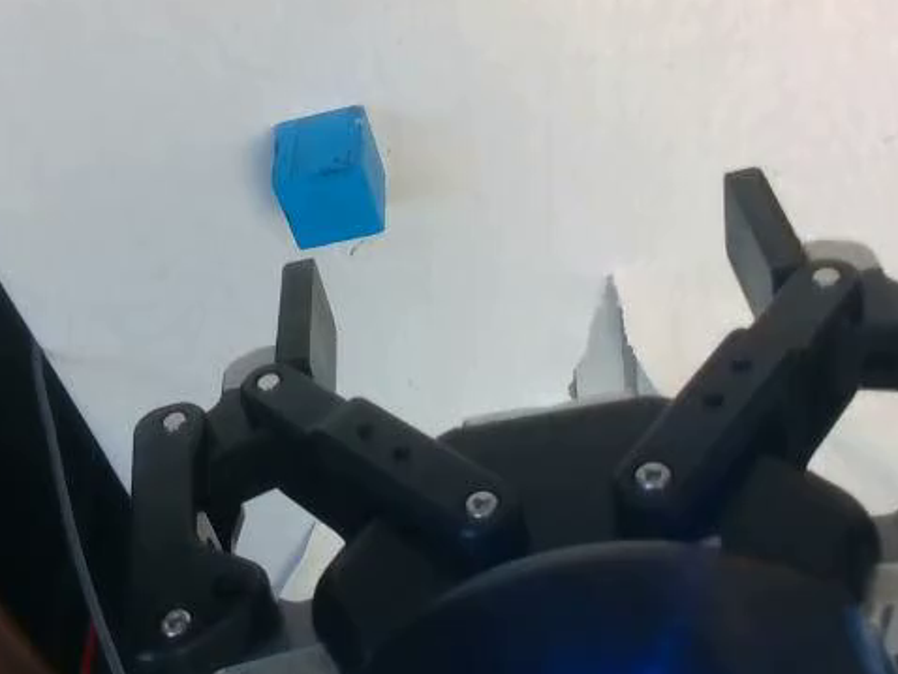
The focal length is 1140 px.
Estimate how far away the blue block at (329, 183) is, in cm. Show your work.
Real size ≈ 6.7 cm
Edge pixels: (314, 115), (342, 240)
Size in pixels = √((342 − 314)² + (240 − 115)²) = 128 px
Distance = focal length × real size ÷ size in pixels = 1140 × 6.7 ÷ 128 = 59.7 cm
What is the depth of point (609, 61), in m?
0.58
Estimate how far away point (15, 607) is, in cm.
129.6
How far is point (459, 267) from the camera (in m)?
0.69
